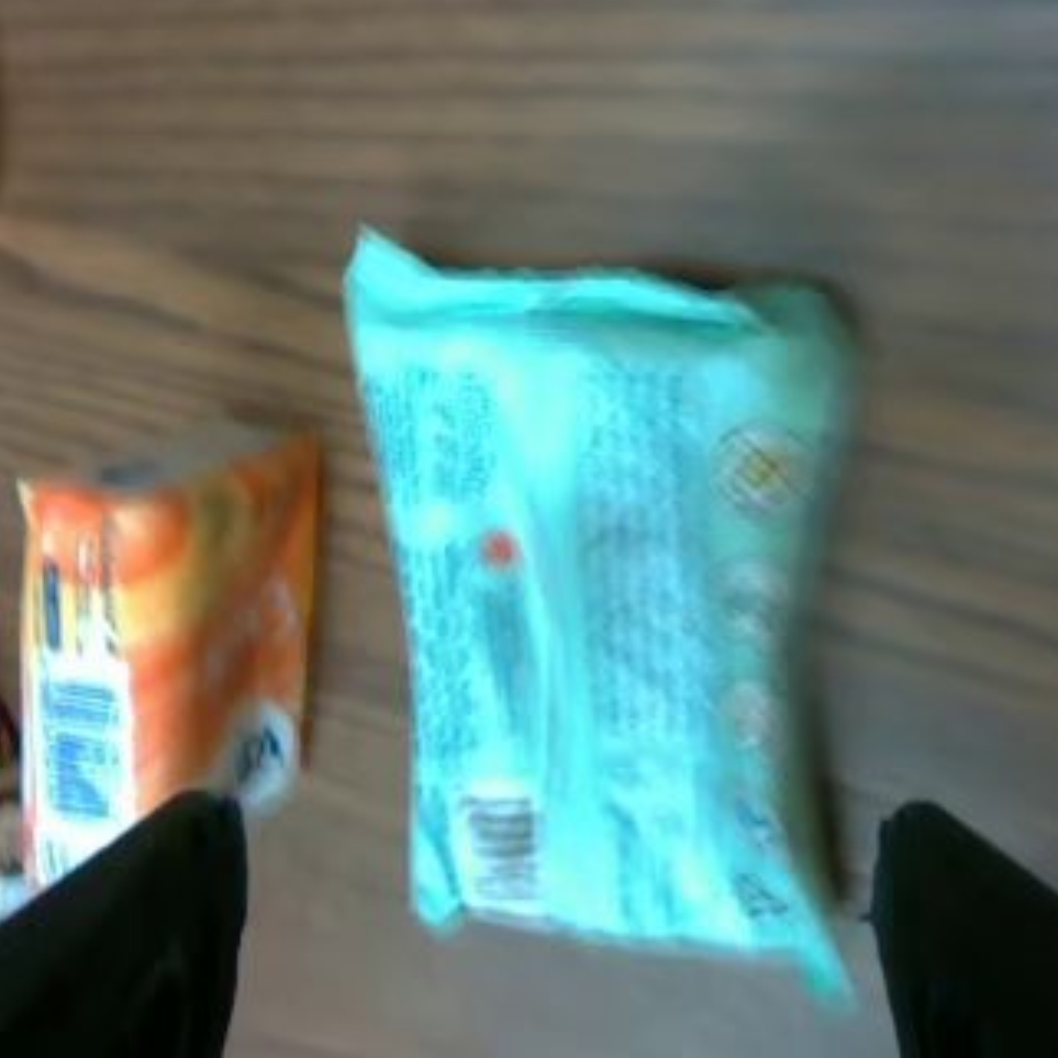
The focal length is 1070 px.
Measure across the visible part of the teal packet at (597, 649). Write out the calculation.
Real span ≈ 11.4 cm
Endpoints: (596, 936), (600, 270)
Span in the image = √((600 - 596)² + (936 - 270)²) = 666 px
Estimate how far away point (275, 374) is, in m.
0.20
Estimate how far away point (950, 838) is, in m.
0.08
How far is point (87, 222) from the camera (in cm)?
20.8
